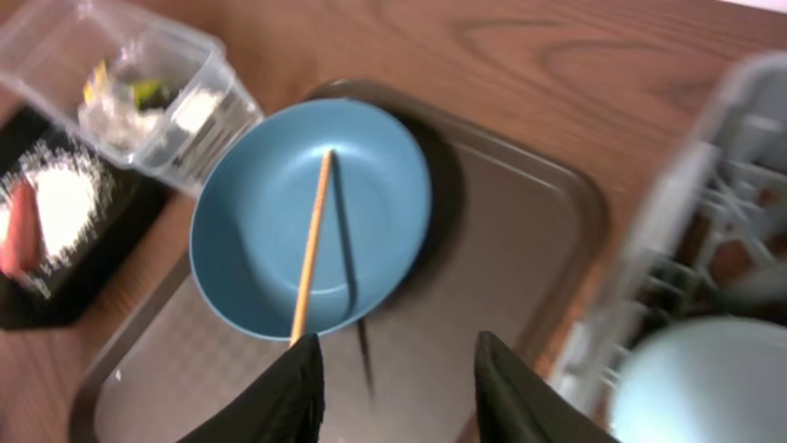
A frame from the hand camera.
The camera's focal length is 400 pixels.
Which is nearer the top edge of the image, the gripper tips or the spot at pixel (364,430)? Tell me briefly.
The gripper tips are closer to the top edge than the spot at pixel (364,430).

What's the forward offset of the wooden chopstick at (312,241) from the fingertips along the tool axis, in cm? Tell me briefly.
21.1 centimetres from the fingertips.

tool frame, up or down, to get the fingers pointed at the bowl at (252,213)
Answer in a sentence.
For pointing at the bowl at (252,213), the required vertical shift in gripper coordinates is down.

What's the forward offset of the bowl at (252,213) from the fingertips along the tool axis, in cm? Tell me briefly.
26.3 centimetres from the fingertips.

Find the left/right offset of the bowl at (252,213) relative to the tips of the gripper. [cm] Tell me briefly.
Roughly 12.8 centimetres to the left.

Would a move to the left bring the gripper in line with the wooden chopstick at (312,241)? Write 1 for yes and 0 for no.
1

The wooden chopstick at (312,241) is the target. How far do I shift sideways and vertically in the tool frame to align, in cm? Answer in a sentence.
Go 6.3 centimetres to the left and 7.8 centimetres down.

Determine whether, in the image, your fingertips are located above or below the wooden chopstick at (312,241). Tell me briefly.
The fingertips appear below the wooden chopstick at (312,241) in the image.

